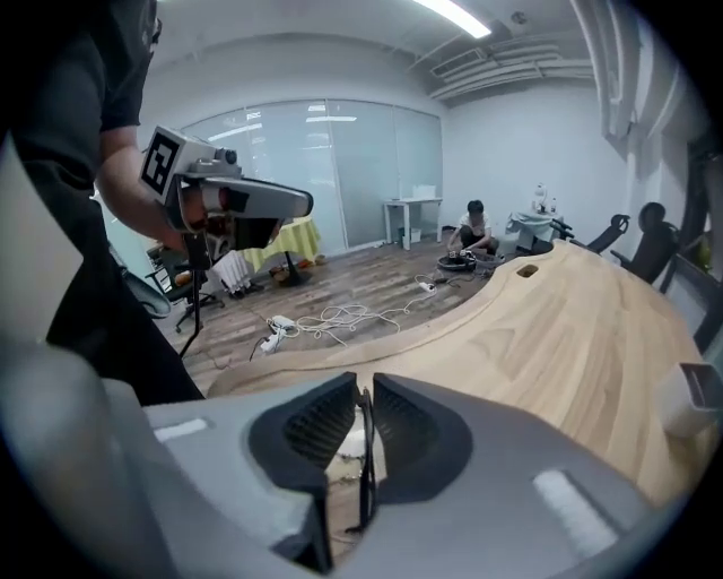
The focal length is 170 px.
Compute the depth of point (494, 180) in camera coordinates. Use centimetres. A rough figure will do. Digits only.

219

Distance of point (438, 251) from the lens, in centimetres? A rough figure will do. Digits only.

258

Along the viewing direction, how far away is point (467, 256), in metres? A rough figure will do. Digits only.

1.95

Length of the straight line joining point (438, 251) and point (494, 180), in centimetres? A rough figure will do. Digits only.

167

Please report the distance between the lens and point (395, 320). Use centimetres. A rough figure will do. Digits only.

142

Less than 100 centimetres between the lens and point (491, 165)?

No.

